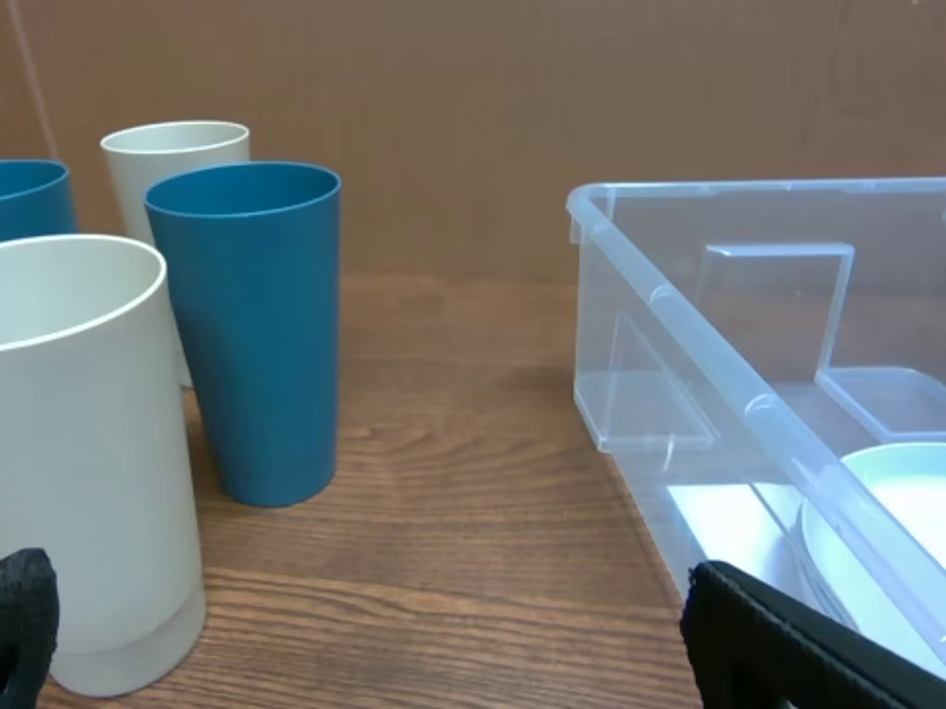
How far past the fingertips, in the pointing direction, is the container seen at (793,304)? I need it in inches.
12.2 in
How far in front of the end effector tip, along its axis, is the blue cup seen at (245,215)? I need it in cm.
18.3 cm
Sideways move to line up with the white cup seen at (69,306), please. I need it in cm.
11.8 cm left
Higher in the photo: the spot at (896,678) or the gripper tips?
the gripper tips
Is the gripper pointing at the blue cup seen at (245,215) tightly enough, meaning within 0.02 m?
no
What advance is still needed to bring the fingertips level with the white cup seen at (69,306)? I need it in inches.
6.2 in
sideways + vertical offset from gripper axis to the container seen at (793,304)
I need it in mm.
267 mm right, 77 mm down
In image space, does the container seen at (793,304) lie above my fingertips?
yes
